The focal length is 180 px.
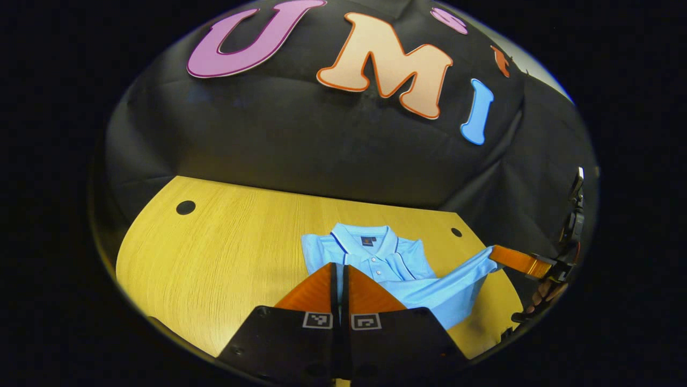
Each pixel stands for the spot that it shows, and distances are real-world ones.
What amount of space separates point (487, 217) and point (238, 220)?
0.881m

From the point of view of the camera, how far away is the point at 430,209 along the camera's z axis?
1.963 feet

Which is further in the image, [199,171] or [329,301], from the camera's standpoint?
[199,171]

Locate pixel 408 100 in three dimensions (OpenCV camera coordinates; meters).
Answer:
(0.153, -0.253, 0.322)

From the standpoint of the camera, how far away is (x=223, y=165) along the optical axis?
338 mm

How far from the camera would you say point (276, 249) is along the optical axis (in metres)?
0.279

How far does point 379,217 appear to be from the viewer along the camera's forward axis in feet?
1.479

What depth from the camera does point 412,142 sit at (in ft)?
1.305

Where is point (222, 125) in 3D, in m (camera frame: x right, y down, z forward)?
(-0.260, -0.172, 0.271)

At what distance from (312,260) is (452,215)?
0.581 meters

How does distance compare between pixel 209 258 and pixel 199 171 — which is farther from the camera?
pixel 199 171

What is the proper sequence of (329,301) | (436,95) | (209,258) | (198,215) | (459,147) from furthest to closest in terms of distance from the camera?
(459,147)
(436,95)
(198,215)
(209,258)
(329,301)

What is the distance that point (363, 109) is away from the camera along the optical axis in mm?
323

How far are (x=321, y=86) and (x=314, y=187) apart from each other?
0.278 m

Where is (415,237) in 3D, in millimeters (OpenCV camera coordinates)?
(189, 124, 413)

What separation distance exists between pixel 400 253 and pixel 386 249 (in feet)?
0.109

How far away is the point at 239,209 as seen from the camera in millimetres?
329

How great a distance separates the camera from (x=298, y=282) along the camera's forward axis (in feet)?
0.765

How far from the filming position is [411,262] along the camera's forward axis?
12.35 inches

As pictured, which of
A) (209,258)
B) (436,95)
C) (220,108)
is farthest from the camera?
(436,95)

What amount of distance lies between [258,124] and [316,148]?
144mm

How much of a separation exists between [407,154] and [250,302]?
1.611 ft

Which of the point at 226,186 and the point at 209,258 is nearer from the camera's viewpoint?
the point at 209,258
